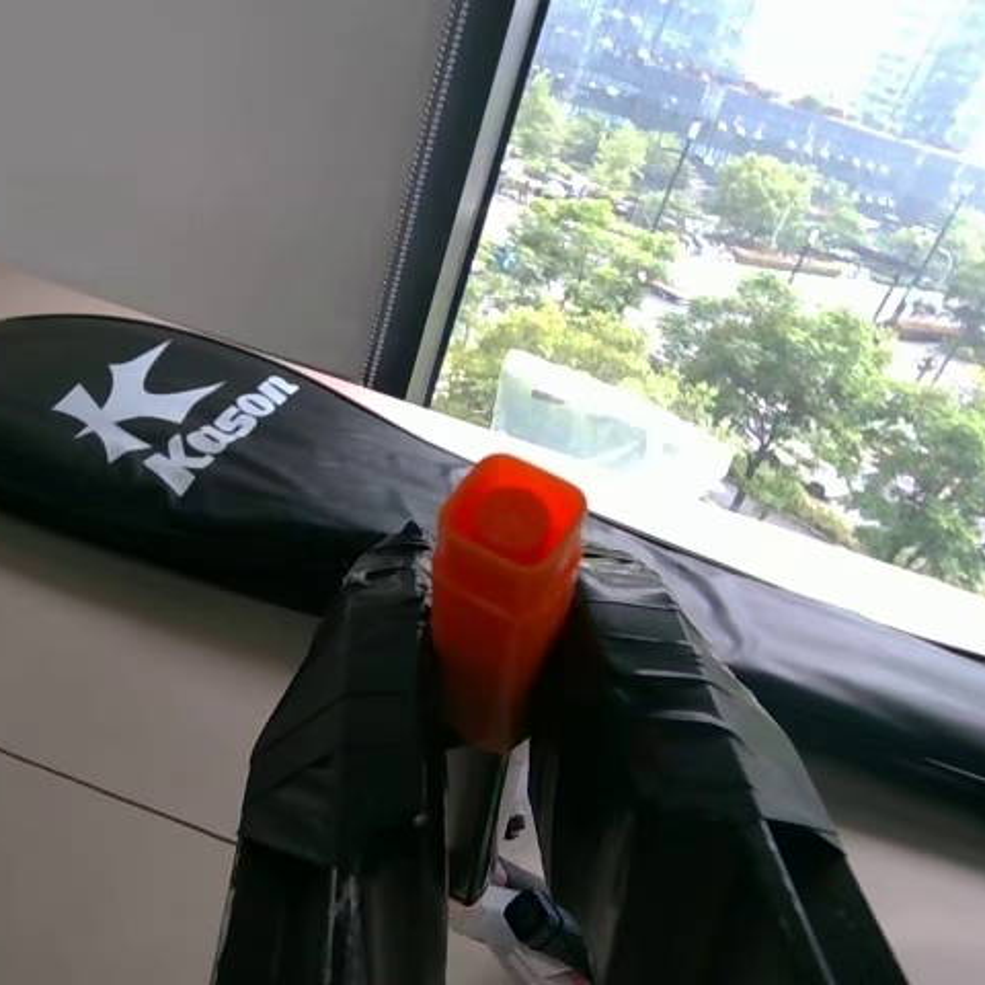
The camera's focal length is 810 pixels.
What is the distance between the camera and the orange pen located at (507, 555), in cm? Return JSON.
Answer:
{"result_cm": 7}
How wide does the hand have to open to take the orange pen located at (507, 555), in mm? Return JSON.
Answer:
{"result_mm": 12}
